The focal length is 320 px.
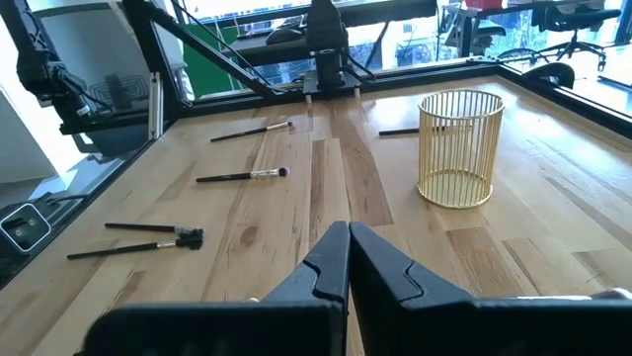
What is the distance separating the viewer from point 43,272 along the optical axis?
0.330 m

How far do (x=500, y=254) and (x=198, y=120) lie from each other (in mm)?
641

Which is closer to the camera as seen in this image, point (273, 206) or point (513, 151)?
point (273, 206)

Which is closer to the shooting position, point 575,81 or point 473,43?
point 575,81

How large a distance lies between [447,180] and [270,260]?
0.635 feet

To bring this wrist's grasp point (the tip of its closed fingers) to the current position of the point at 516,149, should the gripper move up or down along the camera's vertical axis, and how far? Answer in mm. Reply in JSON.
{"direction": "up", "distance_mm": 58}

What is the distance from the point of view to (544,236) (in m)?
0.281

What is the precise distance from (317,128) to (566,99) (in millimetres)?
405

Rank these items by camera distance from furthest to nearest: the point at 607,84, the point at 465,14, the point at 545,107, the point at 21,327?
the point at 607,84, the point at 465,14, the point at 545,107, the point at 21,327

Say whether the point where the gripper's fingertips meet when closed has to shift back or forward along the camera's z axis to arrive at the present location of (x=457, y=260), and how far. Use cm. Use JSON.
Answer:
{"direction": "forward", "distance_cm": 16.2}

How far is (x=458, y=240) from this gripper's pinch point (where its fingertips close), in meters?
0.218

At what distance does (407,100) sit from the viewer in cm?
62.9

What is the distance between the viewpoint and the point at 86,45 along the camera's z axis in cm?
147.5

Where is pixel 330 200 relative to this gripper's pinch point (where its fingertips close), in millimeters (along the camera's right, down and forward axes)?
(-2, 5, 266)

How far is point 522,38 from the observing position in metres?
3.281

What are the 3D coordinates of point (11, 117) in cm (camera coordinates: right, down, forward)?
(-214.9, -43.1, 218.5)

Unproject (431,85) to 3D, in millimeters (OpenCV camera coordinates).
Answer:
(234, -204, 691)

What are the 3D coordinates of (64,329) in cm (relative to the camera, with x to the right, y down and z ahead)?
(-21.6, 12.5, 26.5)

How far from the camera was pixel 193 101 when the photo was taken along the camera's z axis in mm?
761

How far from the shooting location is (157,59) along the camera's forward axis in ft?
2.179

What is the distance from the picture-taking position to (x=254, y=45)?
113.9 cm

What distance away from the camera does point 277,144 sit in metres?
0.531

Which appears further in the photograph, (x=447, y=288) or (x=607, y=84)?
(x=607, y=84)

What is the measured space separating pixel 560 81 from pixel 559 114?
0.144 m

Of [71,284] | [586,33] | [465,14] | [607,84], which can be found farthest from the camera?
[586,33]

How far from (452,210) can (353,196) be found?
10.9 centimetres

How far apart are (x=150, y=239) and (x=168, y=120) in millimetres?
451
